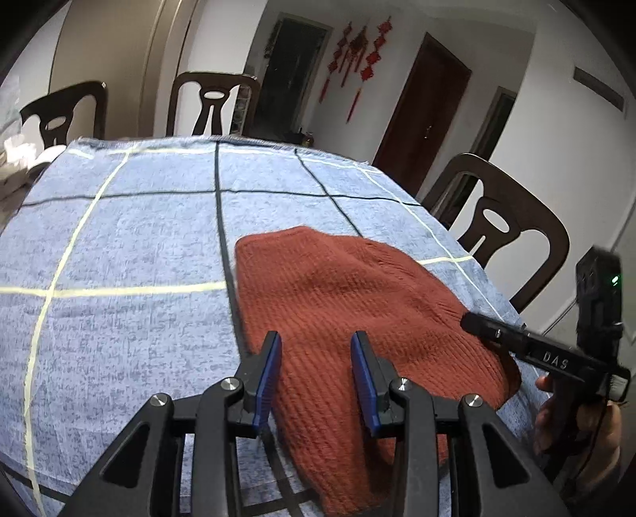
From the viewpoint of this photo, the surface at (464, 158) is 52.1 centimetres away.
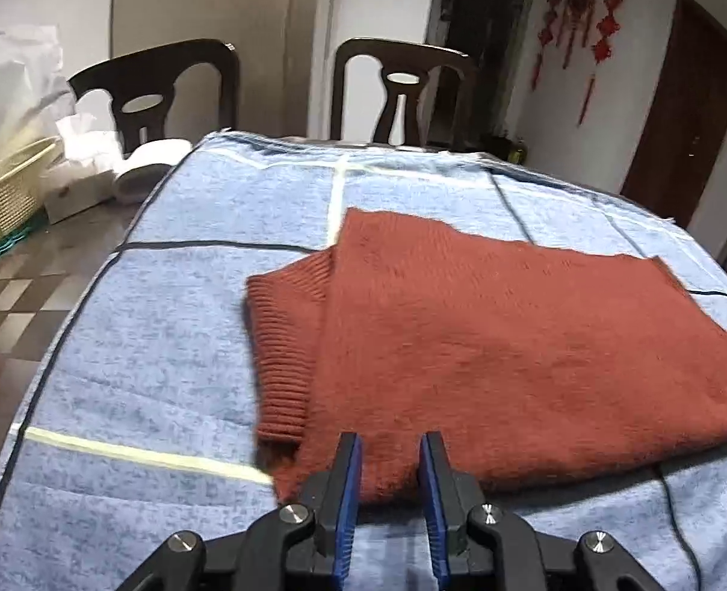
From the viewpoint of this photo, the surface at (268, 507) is 12.2 centimetres away.
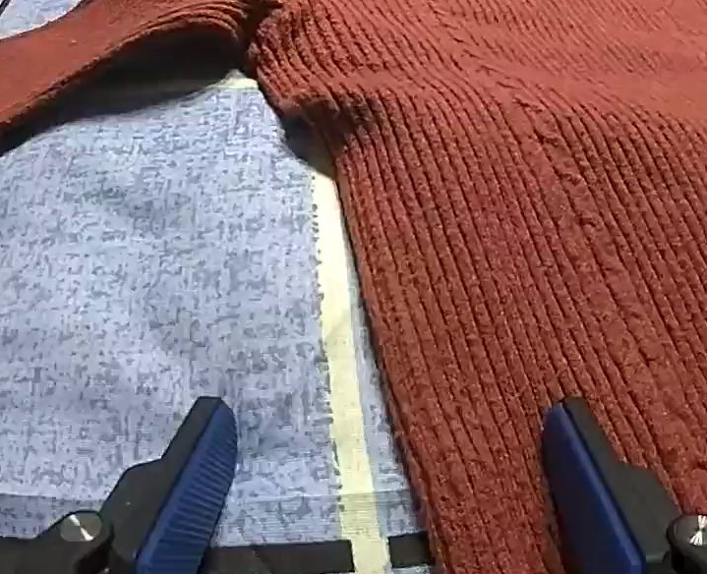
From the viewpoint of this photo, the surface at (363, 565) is 11.3 centimetres away.
